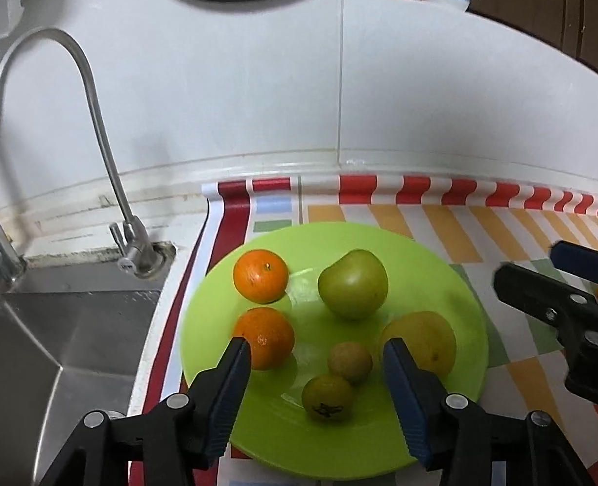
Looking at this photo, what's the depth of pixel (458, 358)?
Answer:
0.17 metres
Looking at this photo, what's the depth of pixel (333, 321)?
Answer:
0.22 metres
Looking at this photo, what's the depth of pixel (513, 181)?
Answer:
0.33 metres
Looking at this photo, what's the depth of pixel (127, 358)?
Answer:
0.21 metres
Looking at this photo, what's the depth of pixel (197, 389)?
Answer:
0.08 metres
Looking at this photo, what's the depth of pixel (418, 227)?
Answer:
0.31 metres
